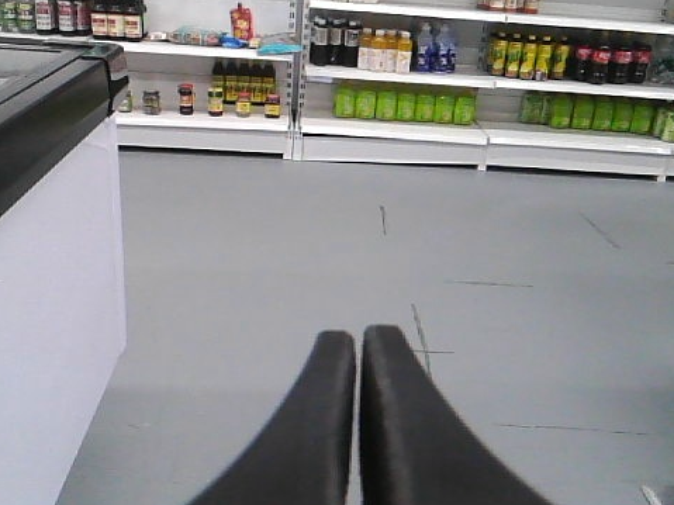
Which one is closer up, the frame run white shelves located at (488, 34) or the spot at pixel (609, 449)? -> That's the spot at pixel (609, 449).
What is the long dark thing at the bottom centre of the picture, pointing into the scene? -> The gripper's fingers
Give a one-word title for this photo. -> Store
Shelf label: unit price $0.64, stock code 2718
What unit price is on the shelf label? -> The unit price is $0.64.
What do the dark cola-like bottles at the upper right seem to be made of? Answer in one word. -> Plastic
